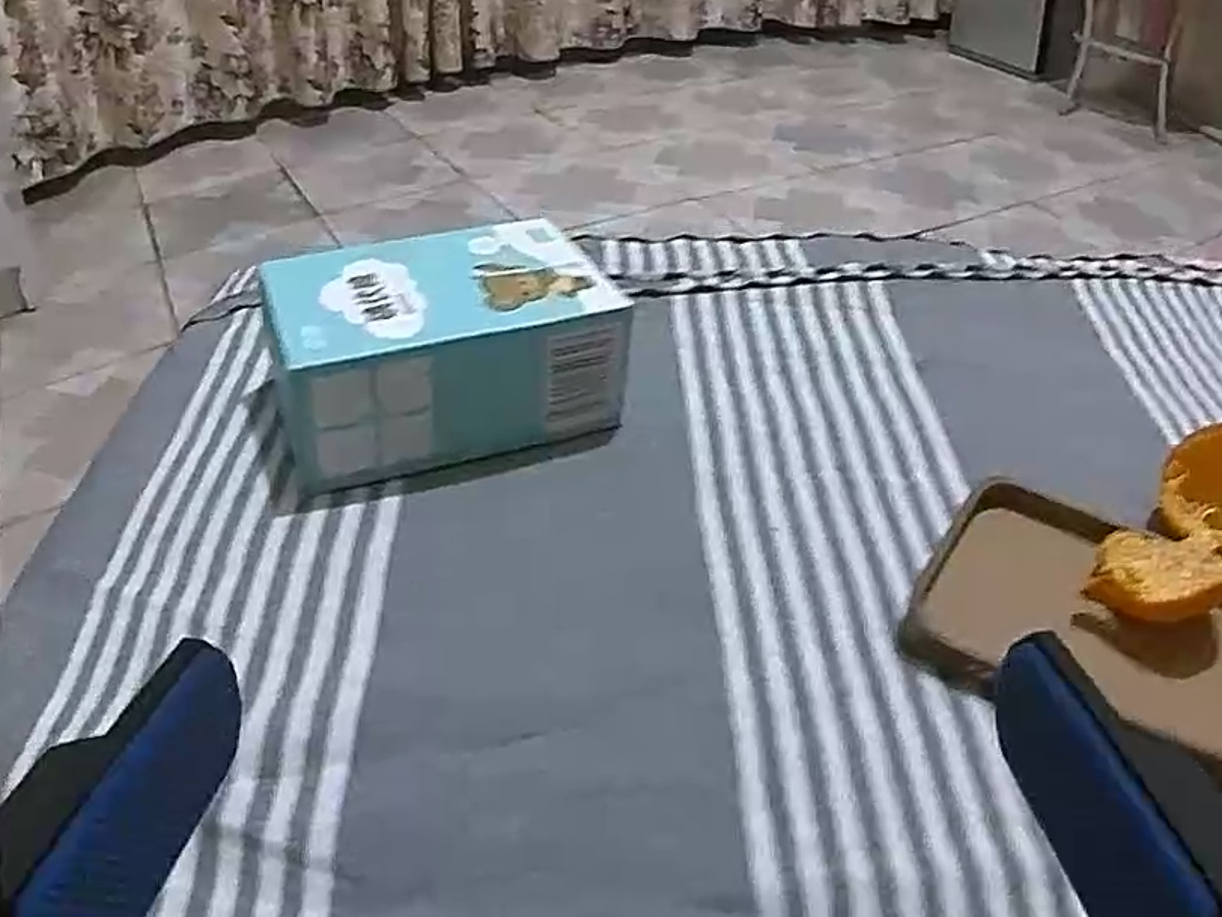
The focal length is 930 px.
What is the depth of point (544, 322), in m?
0.27
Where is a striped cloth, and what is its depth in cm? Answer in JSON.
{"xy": [550, 862], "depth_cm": 17.5}
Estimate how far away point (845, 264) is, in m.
0.39
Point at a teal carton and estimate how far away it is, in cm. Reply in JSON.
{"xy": [447, 347], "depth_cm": 26.2}
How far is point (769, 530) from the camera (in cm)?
26.3
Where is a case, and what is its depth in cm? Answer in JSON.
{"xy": [1152, 663], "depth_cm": 21.0}
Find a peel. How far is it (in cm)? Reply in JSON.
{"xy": [1203, 523], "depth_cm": 23.6}
